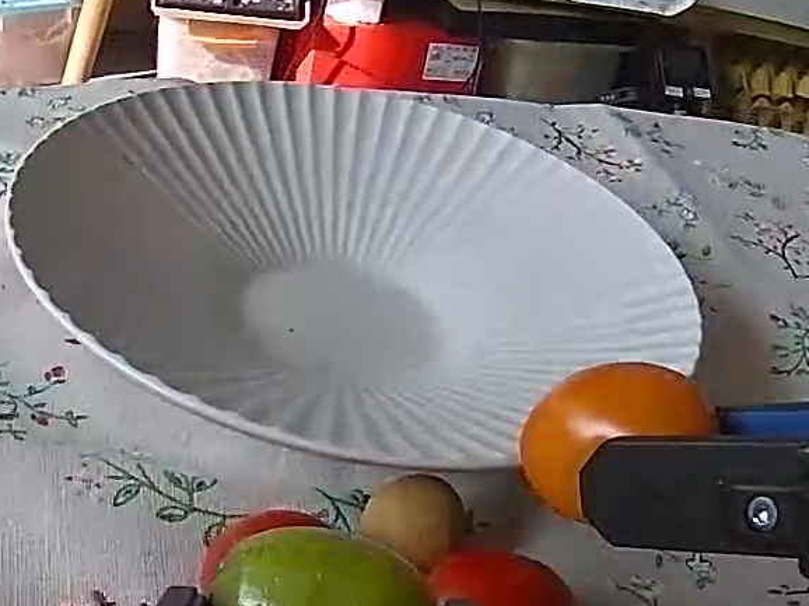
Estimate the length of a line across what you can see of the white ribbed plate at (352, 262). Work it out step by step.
True size: about 19.9 cm
Edge pixels: (5, 226), (700, 325)
Size in pixels = sqrt((700 - 5)^2 + (325 - 226)^2) = 702 px
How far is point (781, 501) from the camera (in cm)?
13.1
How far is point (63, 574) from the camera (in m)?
0.236
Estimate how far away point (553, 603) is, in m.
0.212
